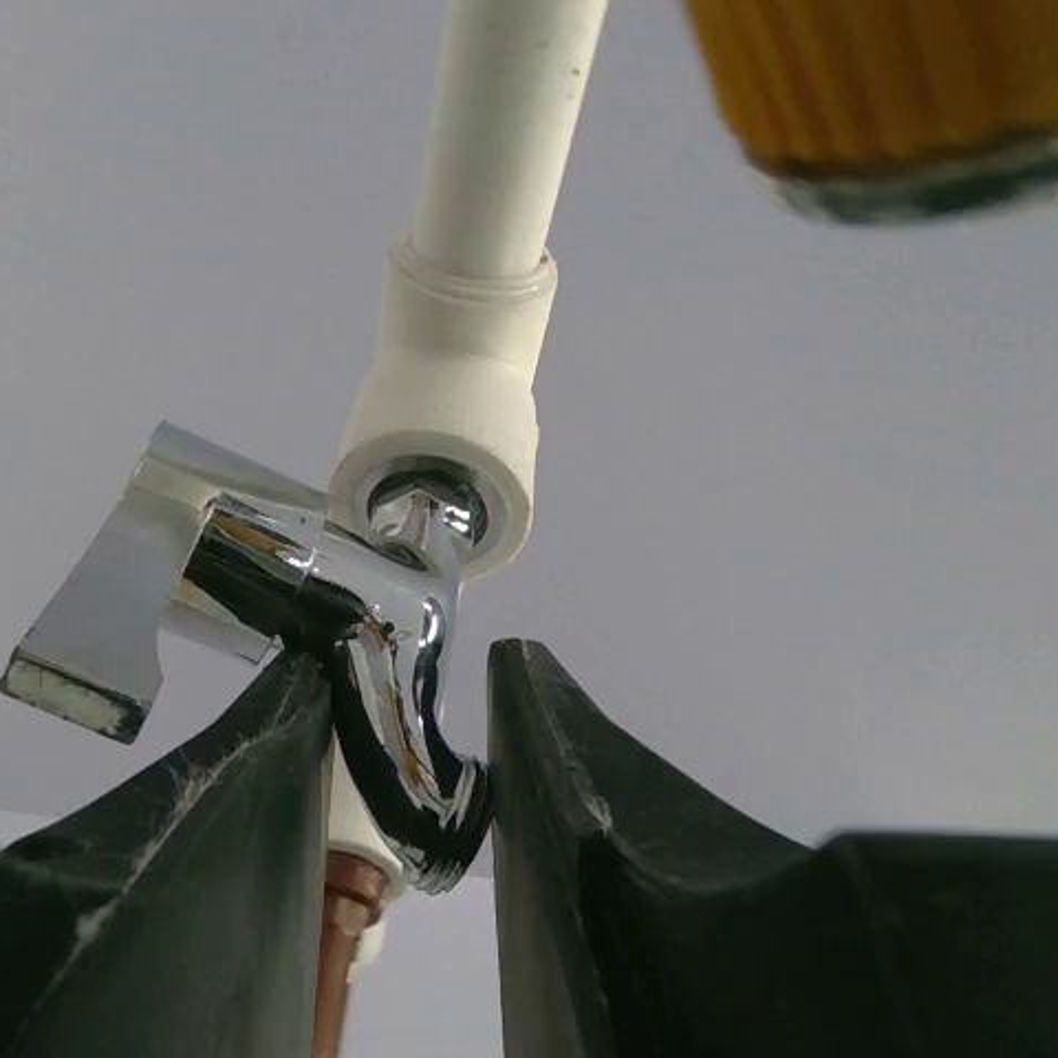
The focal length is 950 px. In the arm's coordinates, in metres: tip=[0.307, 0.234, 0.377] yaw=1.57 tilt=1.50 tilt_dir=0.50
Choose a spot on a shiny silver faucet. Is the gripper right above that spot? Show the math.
Shiny silver faucet: pixel (223, 563)
Going straight down, the gripper lands at: (410, 641)
Offset right in the picture ≈ 0.014 m, ignoring height (the point only appears left of the landing spot because of the viewpoint)
Offset up in the picture ≈ 0.011 m
Picture right, in the arm's axes = (cos(yaw), sin(yaw)) = (cos(1.57), sin(1.57)) = (0.001, 1.000)
Picture up, in the arm's axes = (-sin(yaw), cos(yaw)) = (-1.000, 0.001)
Move = offset right × picture right + offset up × picture up = 0.014 × (0.001, 1.000) + 0.011 × (-1.000, 0.001) = (-0.011, 0.014) m
New position = tip + move = (0.307, 0.234) + (-0.011, 0.014) = (0.296, 0.248) m
Distance to move = √((-0.011)² + 0.014²) = 0.018 m
Lined up (within 0.02 m)? 0.018 < 0.02, so yes
